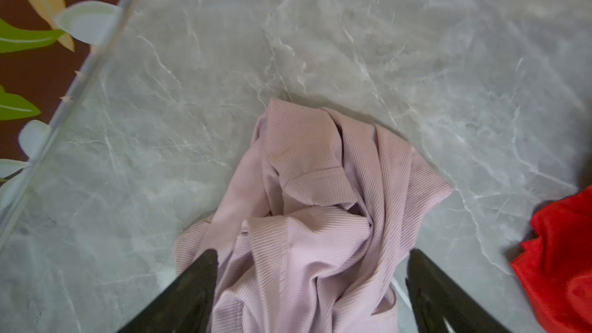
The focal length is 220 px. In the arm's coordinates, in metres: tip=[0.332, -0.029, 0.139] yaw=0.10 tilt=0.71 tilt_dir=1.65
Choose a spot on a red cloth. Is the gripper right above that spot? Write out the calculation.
Red cloth: pixel (570, 267)
Spot straight below the gripper: (307, 238)
Error right in the image ≈ 0.241 m
Error up in the image ≈ -0.031 m
Image right, in the arm's axes = (cos(yaw), sin(yaw)) = (cos(0.10), sin(0.10)) = (0.995, 0.100)
Image up, in the arm's axes = (-sin(yaw), cos(yaw)) = (-0.100, 0.995)
Move = error right × image right + error up × image up = 0.241 × (0.995, 0.100) + (-0.031) × (-0.100, 0.995) = (0.243, -0.007) m
Goal = tip + move = (0.332, -0.029) + (0.243, -0.007) = (0.575, -0.036) m
Length of the move = √(0.243² + (-0.007)²) = 0.243 m
Lined up (within 0.02 m)? 0.243 ≥ 0.02, so no
